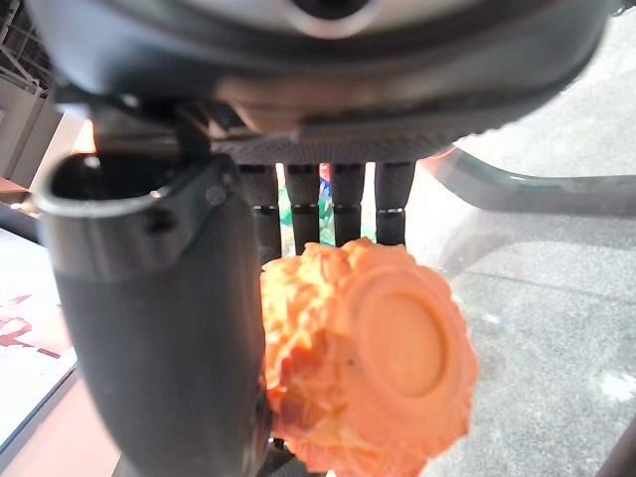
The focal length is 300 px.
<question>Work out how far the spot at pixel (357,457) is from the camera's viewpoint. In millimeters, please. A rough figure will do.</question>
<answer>About 77 mm</answer>
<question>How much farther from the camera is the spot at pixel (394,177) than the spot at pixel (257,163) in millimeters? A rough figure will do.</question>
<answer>About 50 mm</answer>
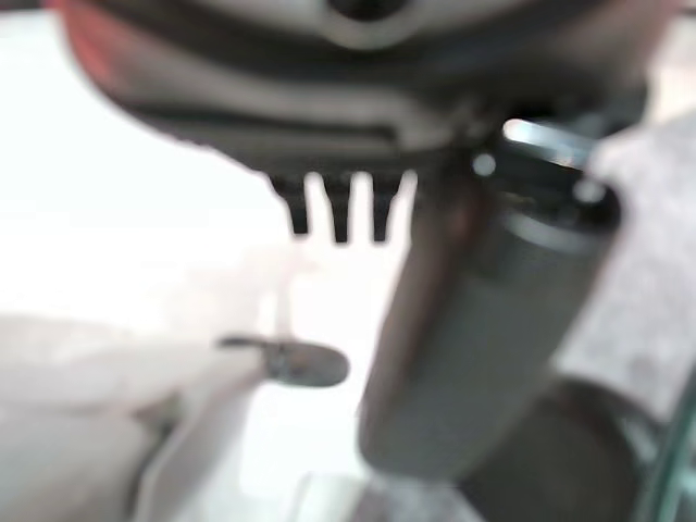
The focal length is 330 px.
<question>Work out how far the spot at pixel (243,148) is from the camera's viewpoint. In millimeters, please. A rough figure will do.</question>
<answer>About 60 mm</answer>
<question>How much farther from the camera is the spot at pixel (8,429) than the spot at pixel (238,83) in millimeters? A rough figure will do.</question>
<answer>About 78 mm</answer>
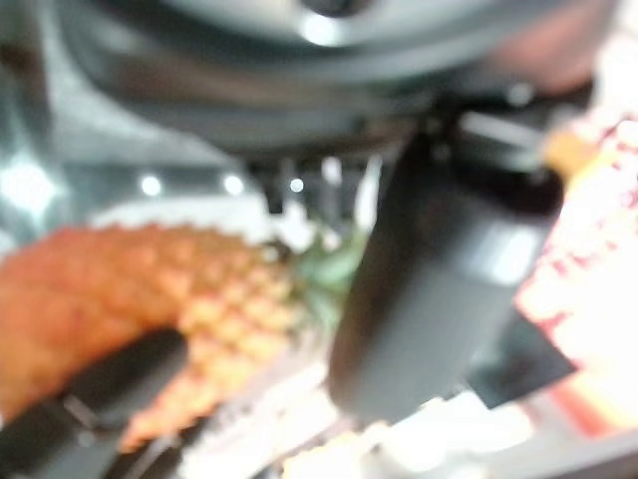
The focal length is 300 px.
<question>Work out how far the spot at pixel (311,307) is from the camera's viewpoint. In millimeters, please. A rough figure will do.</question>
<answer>About 150 mm</answer>
